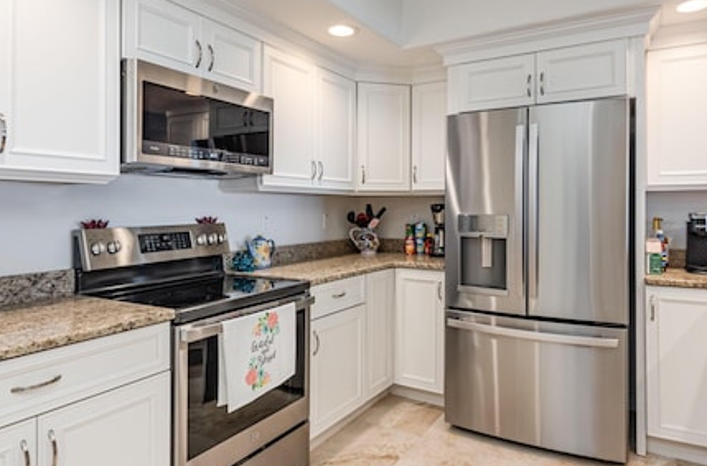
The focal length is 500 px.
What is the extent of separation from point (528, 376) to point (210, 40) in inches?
88.9

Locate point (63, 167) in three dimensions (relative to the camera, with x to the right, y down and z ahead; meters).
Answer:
(-1.00, -0.23, 1.76)

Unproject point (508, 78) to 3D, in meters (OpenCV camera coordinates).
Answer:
(0.86, -0.86, 2.70)

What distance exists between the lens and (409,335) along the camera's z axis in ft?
10.4

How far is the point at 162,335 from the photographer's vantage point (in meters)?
1.74

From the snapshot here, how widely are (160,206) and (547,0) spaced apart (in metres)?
2.21

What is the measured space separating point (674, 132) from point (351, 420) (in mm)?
2396

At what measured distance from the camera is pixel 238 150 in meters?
2.37

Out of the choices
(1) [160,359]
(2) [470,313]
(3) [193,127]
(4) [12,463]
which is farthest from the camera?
(2) [470,313]

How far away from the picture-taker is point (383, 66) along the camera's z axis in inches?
132

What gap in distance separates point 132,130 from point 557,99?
2.04 meters

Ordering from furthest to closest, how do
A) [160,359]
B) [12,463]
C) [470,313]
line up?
[470,313], [160,359], [12,463]

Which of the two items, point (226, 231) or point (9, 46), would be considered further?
point (226, 231)

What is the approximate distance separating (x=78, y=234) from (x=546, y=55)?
2396 mm

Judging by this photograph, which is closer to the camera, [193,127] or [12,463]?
[12,463]

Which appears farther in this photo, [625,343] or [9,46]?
[625,343]

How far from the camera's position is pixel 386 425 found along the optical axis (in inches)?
116

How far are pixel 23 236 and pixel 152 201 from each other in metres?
0.57

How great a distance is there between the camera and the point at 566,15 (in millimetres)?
2431

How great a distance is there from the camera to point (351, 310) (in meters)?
2.82

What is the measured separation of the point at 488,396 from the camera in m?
2.72

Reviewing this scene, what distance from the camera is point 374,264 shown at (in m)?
3.11

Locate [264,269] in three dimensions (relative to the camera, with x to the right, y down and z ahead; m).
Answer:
(-0.51, 0.20, 2.92)
